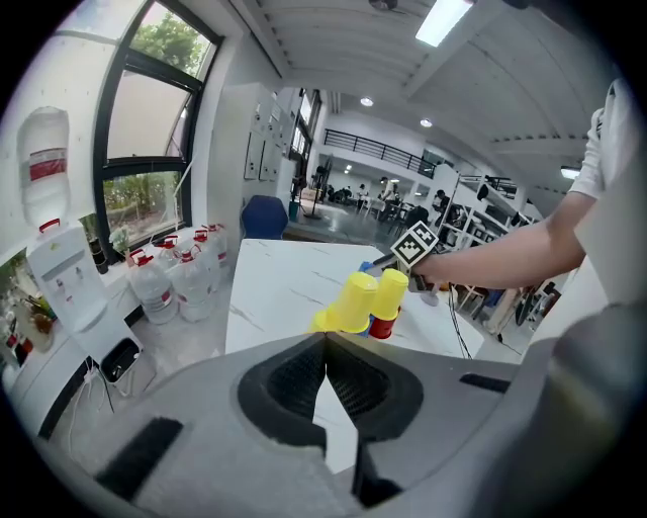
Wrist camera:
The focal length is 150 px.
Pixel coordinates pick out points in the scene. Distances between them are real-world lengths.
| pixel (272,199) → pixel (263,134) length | 70 centimeters |
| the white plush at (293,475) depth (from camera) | can't see any white plush |
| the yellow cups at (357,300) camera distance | 21 centimeters |
